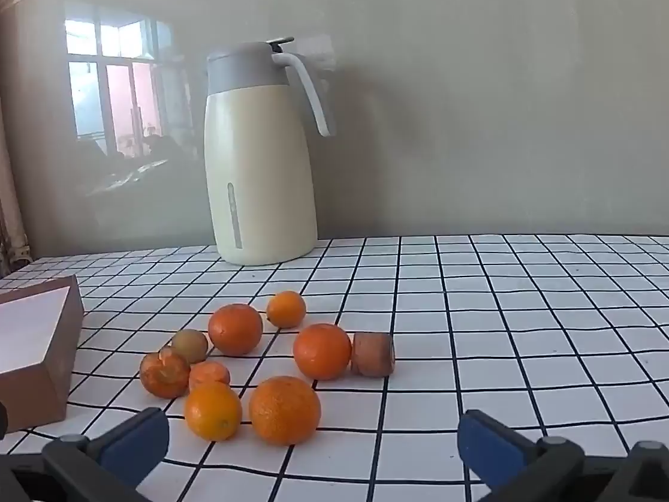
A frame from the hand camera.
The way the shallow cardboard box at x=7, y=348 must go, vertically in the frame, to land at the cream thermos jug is up.
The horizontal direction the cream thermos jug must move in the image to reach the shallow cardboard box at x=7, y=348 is left.
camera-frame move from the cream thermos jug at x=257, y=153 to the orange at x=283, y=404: 5.0 cm right, 23.0 cm down and 25.9 cm back
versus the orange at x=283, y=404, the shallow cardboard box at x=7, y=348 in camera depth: farther
